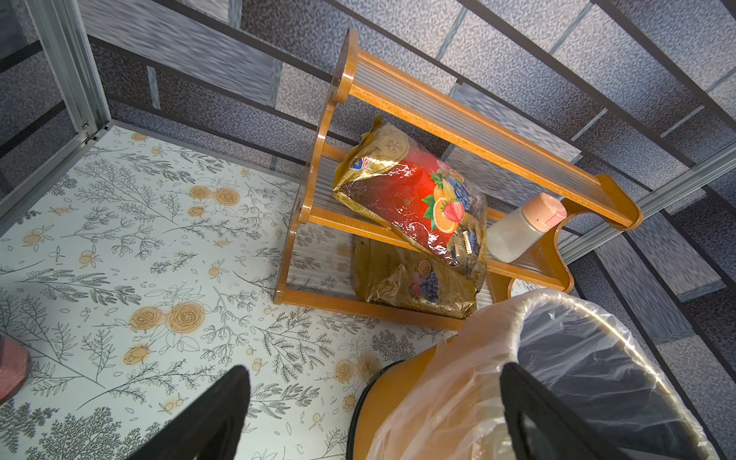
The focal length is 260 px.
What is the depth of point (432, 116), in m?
0.29
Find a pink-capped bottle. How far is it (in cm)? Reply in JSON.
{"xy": [515, 232], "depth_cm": 40.9}
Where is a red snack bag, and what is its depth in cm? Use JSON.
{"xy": [395, 184], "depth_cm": 34.2}
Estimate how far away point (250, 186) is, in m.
0.49
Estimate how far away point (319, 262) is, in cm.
46.4
